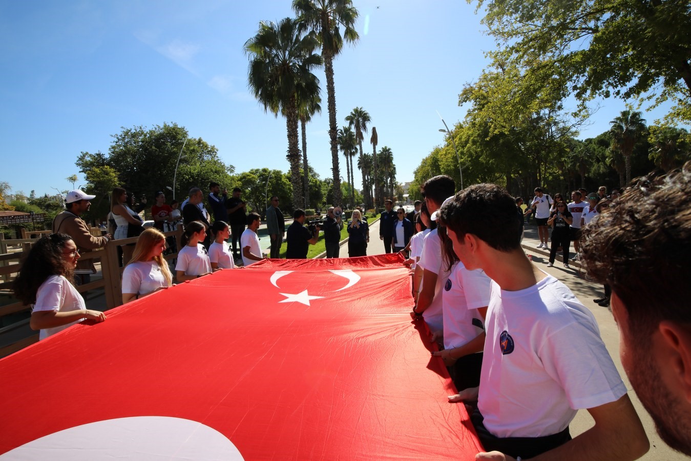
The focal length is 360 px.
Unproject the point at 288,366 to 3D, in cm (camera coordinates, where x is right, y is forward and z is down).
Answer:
(-39, 249, 93)

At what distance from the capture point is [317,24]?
21500 millimetres

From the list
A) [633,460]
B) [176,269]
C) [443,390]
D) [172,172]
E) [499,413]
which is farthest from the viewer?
[172,172]

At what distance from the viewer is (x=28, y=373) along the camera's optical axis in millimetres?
2436

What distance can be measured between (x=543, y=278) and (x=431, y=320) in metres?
1.72

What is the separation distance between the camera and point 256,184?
7294cm

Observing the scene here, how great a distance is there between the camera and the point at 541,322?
4.13ft

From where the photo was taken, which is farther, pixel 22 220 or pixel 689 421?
pixel 22 220

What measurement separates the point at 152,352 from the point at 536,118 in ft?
95.3

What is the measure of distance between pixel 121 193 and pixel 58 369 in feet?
18.2

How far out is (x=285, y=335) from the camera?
3080 millimetres

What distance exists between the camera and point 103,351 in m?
2.79

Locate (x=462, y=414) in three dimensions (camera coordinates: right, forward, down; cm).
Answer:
(59, 181, 92)

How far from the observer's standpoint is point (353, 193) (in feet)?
215

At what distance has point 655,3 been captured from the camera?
9289 millimetres

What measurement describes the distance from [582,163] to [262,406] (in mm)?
66008

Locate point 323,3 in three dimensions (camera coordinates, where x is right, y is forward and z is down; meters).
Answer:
(-1.28, 21.47, -13.44)

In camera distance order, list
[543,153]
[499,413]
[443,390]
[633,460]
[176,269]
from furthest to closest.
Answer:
[543,153], [176,269], [443,390], [499,413], [633,460]

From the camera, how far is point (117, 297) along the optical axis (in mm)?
6379

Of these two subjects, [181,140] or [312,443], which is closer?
[312,443]

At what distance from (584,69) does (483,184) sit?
1243cm

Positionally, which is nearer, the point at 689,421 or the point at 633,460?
the point at 689,421

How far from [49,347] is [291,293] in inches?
94.2
